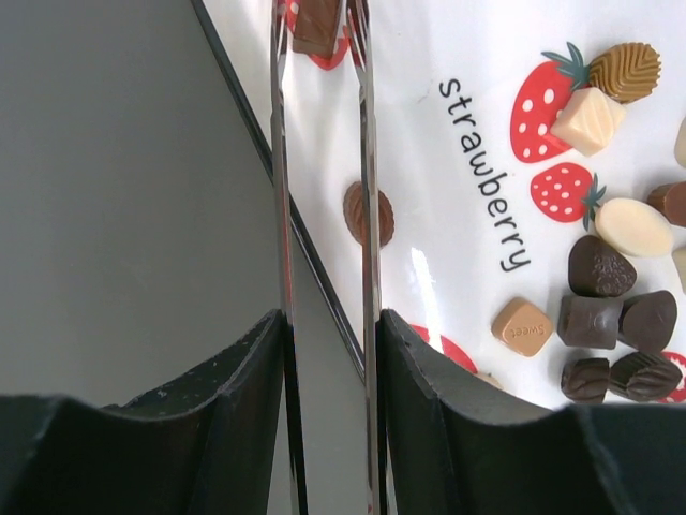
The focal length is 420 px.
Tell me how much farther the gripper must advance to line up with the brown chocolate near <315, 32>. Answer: 14.2 centimetres
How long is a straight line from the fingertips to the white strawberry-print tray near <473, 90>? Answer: 14.7 centimetres
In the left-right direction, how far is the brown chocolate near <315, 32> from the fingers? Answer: 1.0 centimetres left
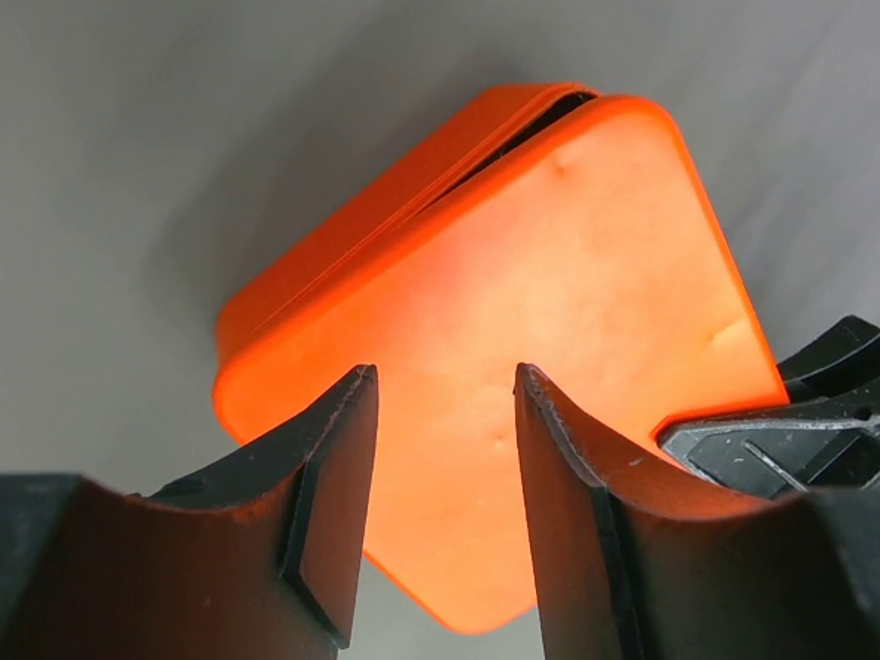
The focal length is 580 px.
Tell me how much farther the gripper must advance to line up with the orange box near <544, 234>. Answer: 5.8 centimetres
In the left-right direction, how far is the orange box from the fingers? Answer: 3.2 centimetres right
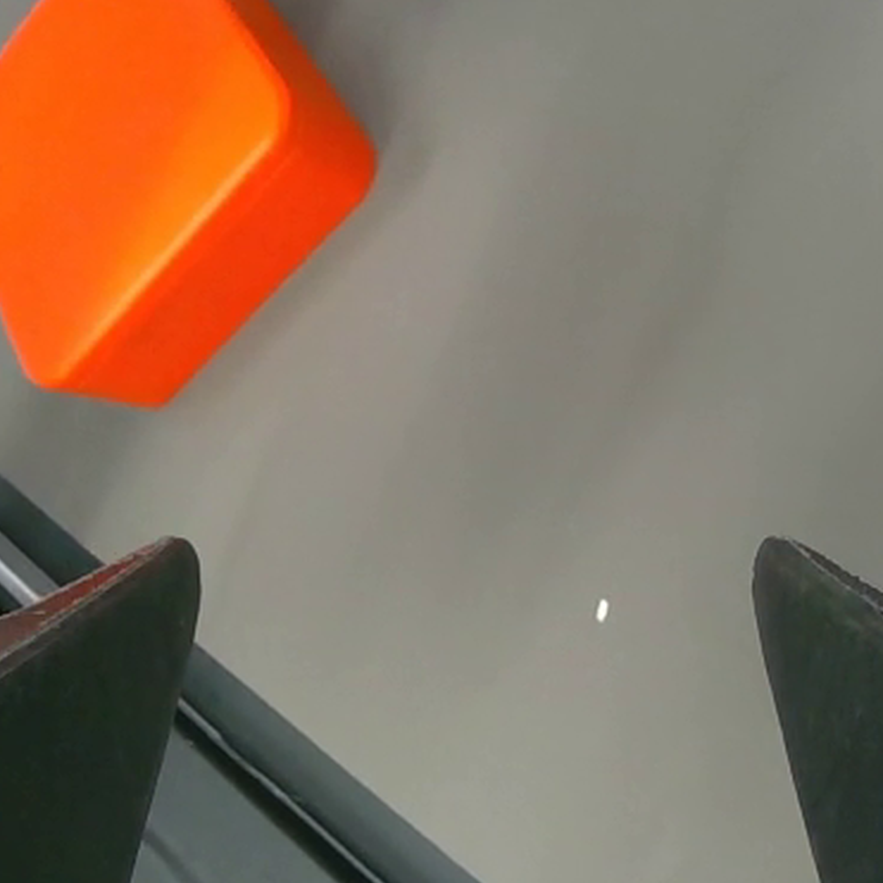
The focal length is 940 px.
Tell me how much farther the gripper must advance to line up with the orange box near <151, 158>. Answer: 27.4 centimetres
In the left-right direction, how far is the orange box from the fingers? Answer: 14.8 centimetres left
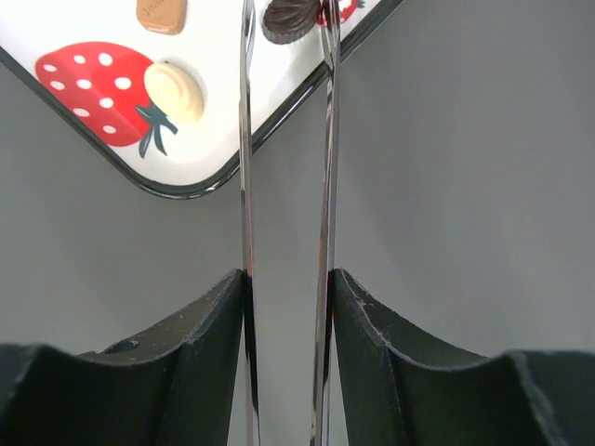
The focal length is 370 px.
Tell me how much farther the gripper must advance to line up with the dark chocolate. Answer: 14.3 centimetres
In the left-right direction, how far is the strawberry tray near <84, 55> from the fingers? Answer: 12.4 centimetres left
